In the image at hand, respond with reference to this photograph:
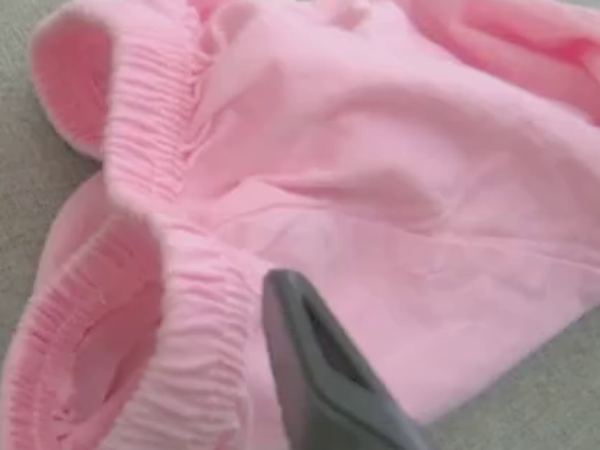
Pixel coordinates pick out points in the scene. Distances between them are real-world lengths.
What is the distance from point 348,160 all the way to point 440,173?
2.9 cm

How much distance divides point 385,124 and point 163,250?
68mm

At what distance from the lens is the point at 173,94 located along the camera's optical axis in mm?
141

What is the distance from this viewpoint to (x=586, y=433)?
0.231 meters

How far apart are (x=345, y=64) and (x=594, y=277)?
111 millimetres

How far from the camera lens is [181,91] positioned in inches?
5.61

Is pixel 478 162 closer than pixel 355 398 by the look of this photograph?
No

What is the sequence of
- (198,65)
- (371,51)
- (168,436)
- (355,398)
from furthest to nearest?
(371,51) > (198,65) > (168,436) > (355,398)

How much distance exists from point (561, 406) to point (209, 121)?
0.485 ft

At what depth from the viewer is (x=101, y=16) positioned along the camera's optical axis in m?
0.146

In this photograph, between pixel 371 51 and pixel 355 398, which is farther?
pixel 371 51

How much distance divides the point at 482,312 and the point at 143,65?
10.7cm

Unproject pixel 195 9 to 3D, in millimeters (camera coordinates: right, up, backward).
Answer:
(-24, 50, -163)

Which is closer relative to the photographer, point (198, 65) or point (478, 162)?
point (198, 65)

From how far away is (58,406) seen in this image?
0.425 feet

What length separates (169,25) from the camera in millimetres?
150

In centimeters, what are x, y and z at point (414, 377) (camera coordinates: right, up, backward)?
(2.5, -3.5, -17.3)

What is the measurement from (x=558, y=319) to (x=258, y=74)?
4.67 inches

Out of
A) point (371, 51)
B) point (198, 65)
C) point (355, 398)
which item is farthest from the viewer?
point (371, 51)

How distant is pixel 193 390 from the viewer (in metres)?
0.113

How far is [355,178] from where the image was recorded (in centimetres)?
15.8

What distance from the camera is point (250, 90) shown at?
0.476ft

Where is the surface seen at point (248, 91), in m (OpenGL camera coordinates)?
(-0.011, 0.027, -0.145)
